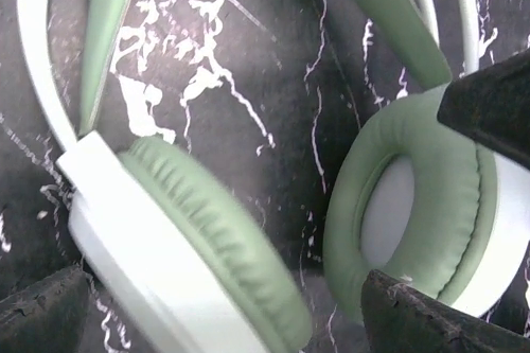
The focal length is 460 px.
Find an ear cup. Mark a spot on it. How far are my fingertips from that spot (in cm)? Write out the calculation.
Where the fingertips would meet: pixel (222, 280), depth ≈ 14.9 cm
Ear cup: pixel (221, 231), depth ≈ 13.2 cm
Forward = object depth − fingertip depth = 13.2 − 14.9 = -1.7 cm
Right of the fingertips ≈ 0.0 cm
Down from the fingertips ≈ -1.6 cm
Total distance = √(forward² + right² + down²) = √((-1.7)² + 0.0² + (-1.6)²) = 2.3 cm
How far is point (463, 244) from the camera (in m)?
0.160
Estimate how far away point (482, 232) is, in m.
0.158
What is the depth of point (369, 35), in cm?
23.6
